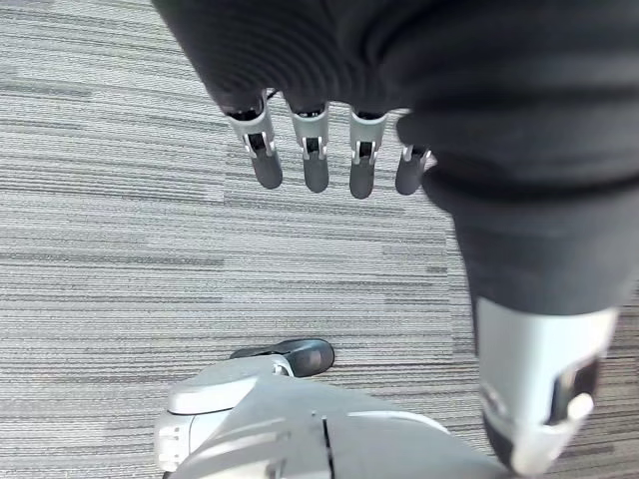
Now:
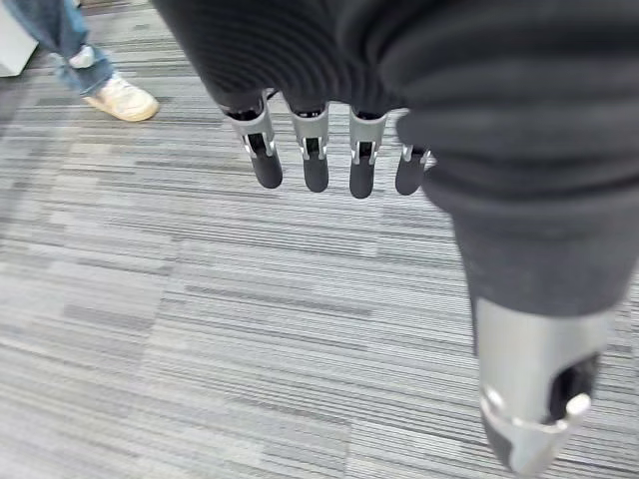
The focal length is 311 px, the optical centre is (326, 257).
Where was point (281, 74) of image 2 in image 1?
on the gripper
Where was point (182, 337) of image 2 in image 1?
out of view
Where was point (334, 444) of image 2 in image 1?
hidden
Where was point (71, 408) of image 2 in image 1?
out of view
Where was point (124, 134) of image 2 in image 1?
out of view
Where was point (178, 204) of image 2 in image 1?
out of view
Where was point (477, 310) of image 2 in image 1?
on the gripper
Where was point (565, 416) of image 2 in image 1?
on the gripper
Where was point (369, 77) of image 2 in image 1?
on the gripper
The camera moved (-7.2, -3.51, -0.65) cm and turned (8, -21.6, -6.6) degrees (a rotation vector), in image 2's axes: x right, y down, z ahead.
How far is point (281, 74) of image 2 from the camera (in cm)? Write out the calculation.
Same point in image 1: it moves with the camera, so can't triangulate
Depth ≈ 7.5 cm
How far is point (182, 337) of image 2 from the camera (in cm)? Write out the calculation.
Same point in image 1: out of view, so can't triangulate
Depth ≈ 68.5 cm
